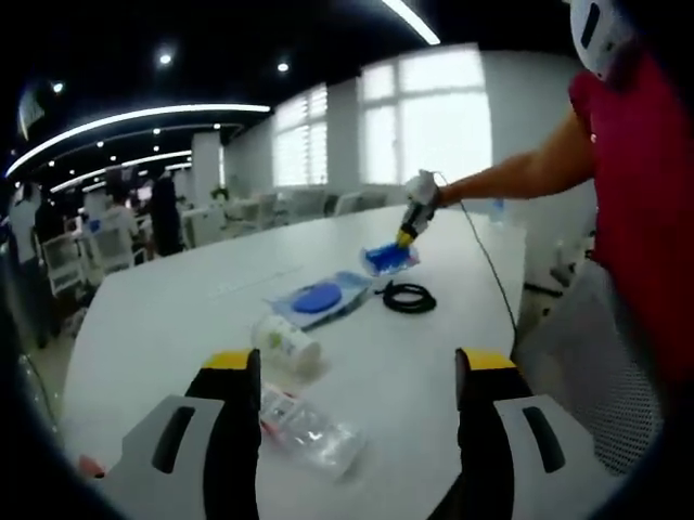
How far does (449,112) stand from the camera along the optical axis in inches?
79.01

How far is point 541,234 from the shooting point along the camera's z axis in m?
1.661

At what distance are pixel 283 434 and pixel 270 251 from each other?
2.390ft

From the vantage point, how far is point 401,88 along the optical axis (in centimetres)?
225.8

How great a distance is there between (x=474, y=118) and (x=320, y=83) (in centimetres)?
256.6

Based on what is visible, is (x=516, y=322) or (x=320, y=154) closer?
(x=516, y=322)

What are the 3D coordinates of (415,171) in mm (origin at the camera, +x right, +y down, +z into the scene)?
(687, -954, 2496)

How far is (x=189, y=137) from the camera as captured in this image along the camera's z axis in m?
4.213

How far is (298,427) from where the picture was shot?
0.525 ft

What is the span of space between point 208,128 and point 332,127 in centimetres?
366.0

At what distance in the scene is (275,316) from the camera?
310 mm

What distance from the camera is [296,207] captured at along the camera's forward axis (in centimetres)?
287.0

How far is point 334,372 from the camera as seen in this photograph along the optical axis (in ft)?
0.937

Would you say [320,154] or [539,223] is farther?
[320,154]

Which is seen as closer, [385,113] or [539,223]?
[539,223]

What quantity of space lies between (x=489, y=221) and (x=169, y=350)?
1.687m

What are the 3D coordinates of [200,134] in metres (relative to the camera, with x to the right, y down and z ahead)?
(-3.783, -2.880, 4.059)
